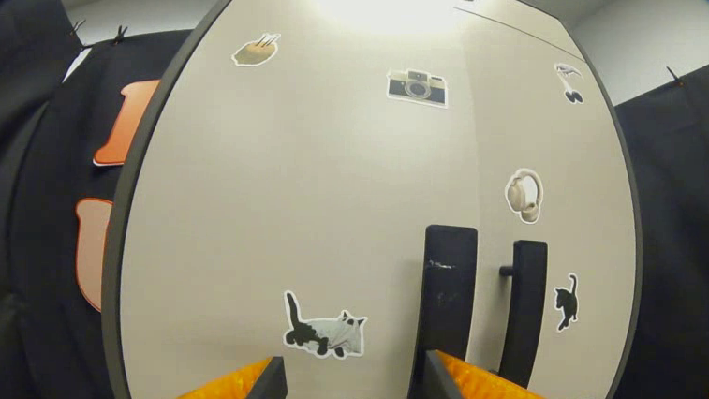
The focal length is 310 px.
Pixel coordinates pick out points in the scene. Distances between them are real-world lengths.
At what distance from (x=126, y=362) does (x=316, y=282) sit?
0.172m

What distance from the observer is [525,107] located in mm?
264

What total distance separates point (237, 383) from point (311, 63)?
0.275 meters

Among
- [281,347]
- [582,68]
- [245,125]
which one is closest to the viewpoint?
[281,347]

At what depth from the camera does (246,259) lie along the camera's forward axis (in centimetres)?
18.5

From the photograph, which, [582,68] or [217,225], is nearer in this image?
[217,225]

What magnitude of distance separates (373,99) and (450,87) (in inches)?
3.21

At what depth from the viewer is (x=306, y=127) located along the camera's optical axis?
223mm

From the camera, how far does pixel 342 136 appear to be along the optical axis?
0.734ft

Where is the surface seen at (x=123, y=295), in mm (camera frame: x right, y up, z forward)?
(-172, -76, 162)

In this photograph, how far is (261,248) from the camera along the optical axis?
0.188 m

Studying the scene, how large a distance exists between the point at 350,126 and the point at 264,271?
13.7 centimetres

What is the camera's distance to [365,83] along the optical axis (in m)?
0.245

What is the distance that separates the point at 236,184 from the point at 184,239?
0.059 metres

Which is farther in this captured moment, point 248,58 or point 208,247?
point 248,58

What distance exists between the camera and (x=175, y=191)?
0.636ft

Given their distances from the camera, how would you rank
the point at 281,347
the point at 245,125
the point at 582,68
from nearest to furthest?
the point at 281,347
the point at 245,125
the point at 582,68

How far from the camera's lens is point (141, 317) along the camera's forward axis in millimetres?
160

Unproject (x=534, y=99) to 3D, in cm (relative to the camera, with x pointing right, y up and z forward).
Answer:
(19.6, 12.9, 27.1)

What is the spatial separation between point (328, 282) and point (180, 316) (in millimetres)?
109

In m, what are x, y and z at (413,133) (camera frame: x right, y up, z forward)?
(0.047, 0.061, 0.233)

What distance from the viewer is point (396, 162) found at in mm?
222

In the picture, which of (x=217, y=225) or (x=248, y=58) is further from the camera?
(x=248, y=58)
